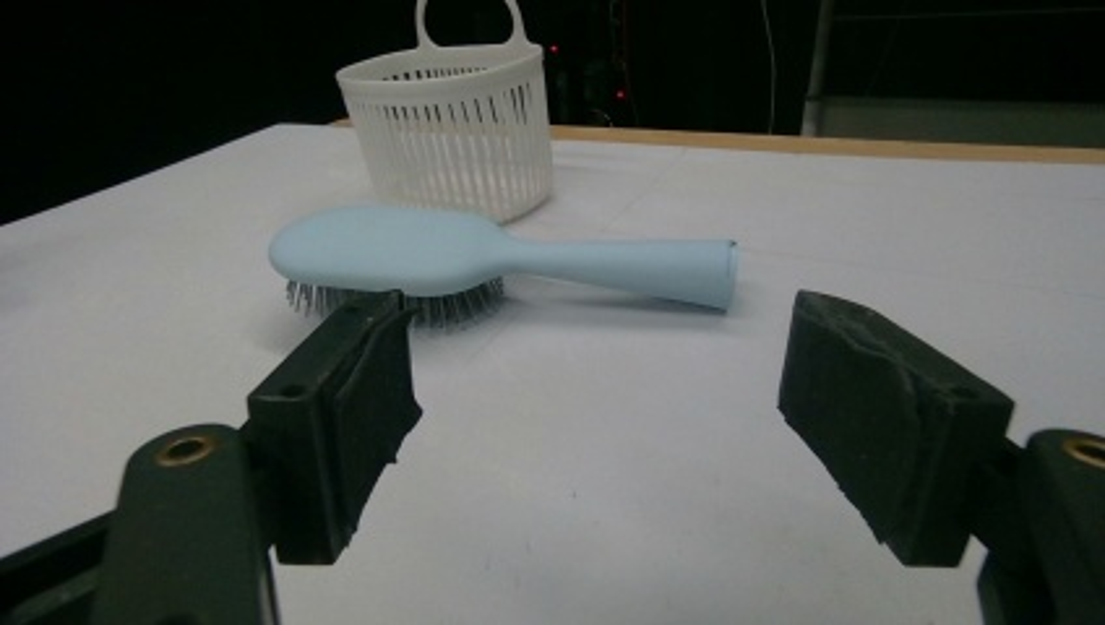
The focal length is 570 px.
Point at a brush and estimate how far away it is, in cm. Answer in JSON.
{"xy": [436, 253], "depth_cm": 25.4}
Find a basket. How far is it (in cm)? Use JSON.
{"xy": [446, 108], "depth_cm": 30.5}
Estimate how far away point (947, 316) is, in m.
0.228
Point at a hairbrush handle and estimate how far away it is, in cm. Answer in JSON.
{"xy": [668, 269], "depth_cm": 24.2}
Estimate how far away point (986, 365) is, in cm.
20.3
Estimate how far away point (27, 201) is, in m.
0.648
